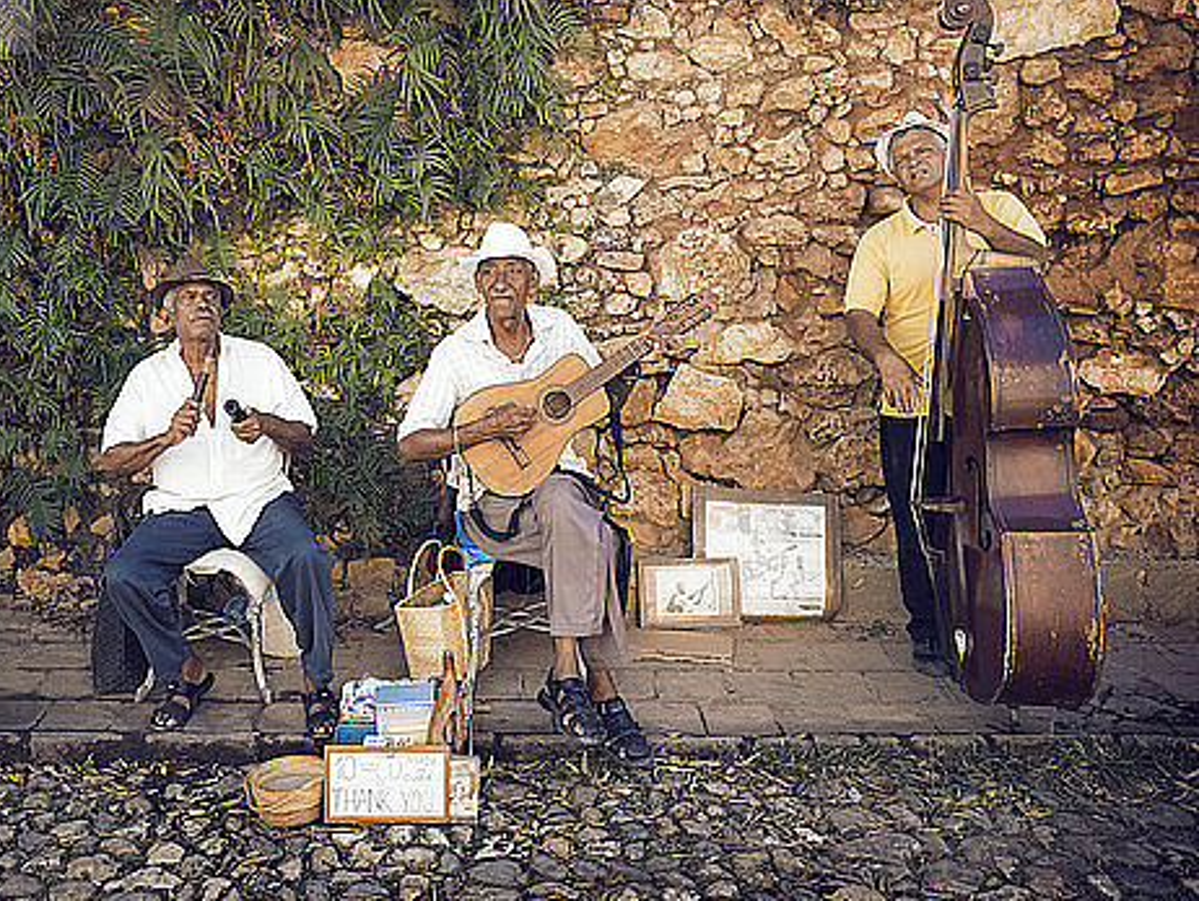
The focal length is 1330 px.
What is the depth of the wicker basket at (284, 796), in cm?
382.4
